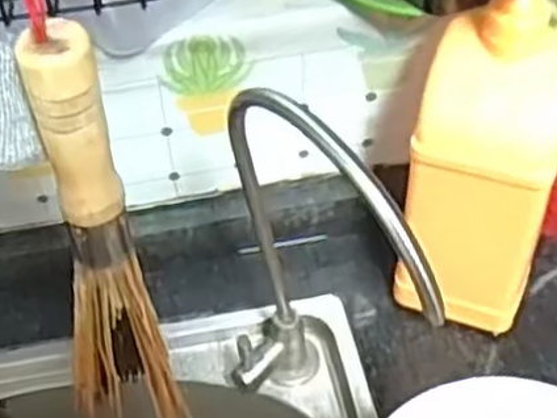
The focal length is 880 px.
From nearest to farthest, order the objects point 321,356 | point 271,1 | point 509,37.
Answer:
point 509,37
point 271,1
point 321,356

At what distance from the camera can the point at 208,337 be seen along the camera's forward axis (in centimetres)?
66.1

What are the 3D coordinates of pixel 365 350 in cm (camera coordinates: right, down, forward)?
(6.3, 10.3, 64.8)

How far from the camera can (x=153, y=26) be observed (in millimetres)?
557

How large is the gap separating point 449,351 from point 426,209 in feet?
0.425

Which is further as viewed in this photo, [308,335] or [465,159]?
[308,335]

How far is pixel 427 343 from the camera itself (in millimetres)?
651

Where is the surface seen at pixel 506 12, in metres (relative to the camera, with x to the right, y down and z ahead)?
(0.129, -0.111, 0.510)

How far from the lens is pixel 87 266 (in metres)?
0.416

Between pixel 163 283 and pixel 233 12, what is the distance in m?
0.234

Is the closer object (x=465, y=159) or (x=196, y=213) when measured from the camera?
(x=465, y=159)

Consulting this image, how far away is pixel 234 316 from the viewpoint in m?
0.666

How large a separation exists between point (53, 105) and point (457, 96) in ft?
0.900

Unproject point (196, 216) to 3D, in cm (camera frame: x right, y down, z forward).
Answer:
(-6.4, 0.6, 68.1)

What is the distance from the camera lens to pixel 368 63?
0.626 metres

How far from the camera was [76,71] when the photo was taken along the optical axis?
13.10 inches

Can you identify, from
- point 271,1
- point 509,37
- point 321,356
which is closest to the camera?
point 509,37

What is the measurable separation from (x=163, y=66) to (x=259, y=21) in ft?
0.229

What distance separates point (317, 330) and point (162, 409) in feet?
0.676

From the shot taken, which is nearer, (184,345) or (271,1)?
(271,1)

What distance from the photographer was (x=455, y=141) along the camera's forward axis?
53.5 centimetres

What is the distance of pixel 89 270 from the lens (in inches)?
16.45
